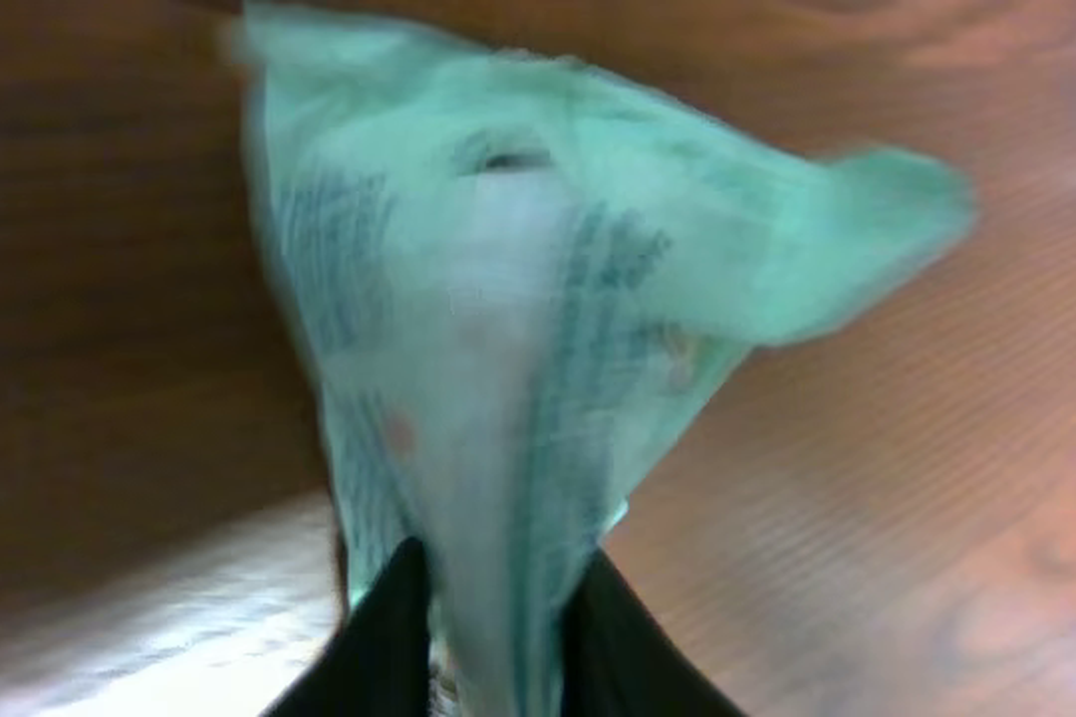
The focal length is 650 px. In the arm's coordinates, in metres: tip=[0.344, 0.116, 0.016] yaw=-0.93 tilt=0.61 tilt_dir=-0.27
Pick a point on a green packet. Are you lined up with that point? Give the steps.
Green packet: pixel (546, 247)
Where the gripper would land if it went straight down: (479, 593)
Offset right in the image ≈ 0.025 m
Offset up in the image ≈ 0.054 m
Image right, in the arm's axes = (cos(yaw), sin(yaw)) = (cos(-0.93), sin(-0.93)) = (0.598, -0.802)
Image up, in the arm's axes = (-sin(yaw), cos(yaw)) = (0.802, 0.598)
Move = offset right × image right + offset up × image up = 0.025 × (0.598, -0.802) + 0.054 × (0.802, 0.598) = (0.058, 0.012) m
New position = tip + move = (0.344, 0.116) + (0.058, 0.012) = (0.402, 0.128) m
Distance to move = √(0.058² + 0.012²) = 0.059 m
Lined up (within 0.02 m)? 0.059 ≥ 0.02, so no
